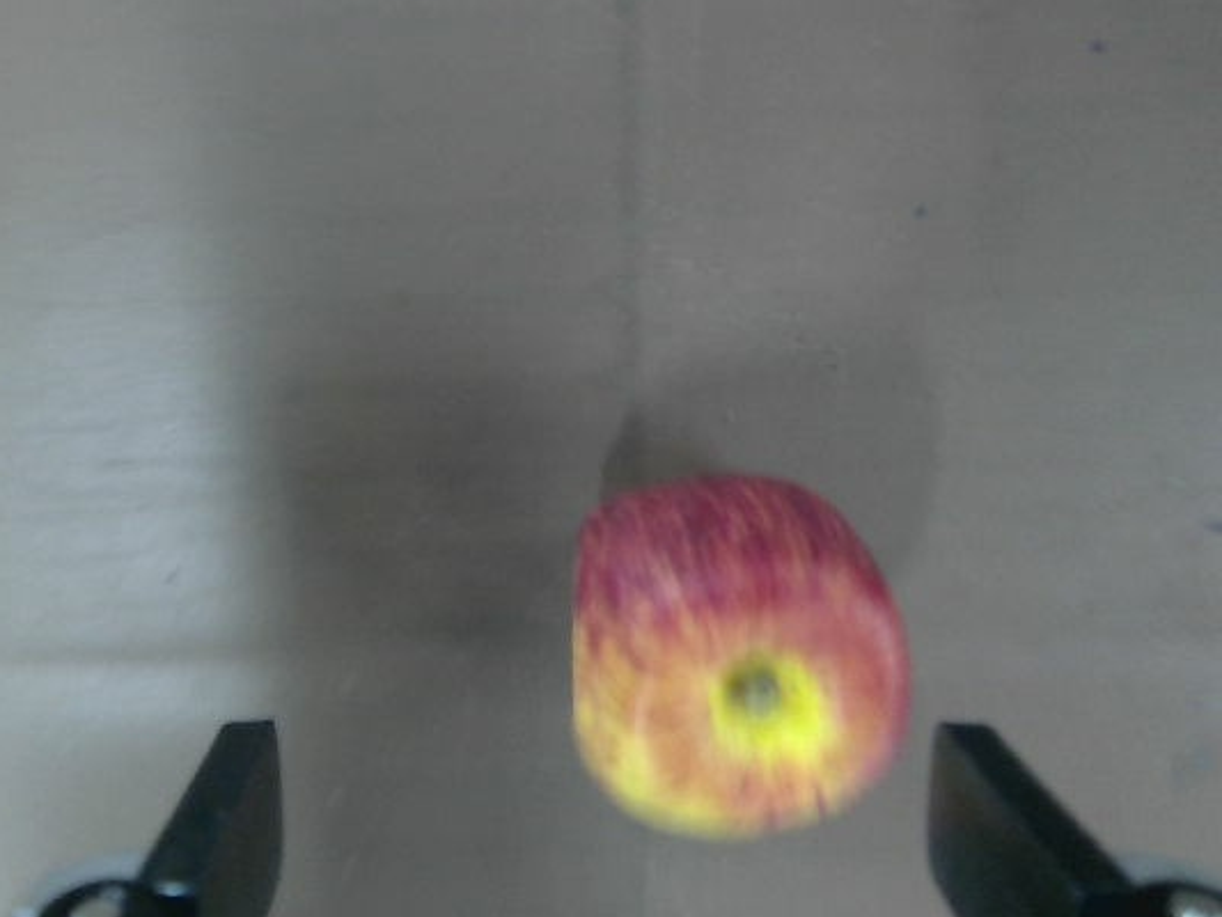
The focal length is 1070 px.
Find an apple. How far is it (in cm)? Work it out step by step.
Location: (741, 638)
Edges: (574, 656), (906, 656)
Size in pixels = 906 − 574 = 332 px
Physical size ≈ 5.6 cm
Depth = focal length × physical size ÷ size in pixels = 1070 × 5.6 ÷ 332 = 18.0 cm
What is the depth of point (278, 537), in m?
0.238
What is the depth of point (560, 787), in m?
0.250
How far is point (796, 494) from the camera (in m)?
0.188
